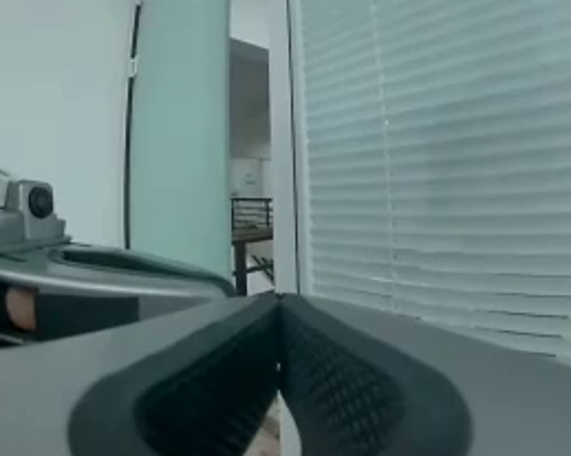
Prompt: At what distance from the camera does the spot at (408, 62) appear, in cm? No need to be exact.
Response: 40 cm.

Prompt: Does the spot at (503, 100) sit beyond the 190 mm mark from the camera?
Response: Yes.

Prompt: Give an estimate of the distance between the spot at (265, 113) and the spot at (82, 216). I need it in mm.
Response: 1013 mm.

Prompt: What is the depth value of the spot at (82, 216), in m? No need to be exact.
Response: 1.22 m.

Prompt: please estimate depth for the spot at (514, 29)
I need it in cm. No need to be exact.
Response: 30 cm.

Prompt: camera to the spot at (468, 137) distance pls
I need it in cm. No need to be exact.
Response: 37 cm.

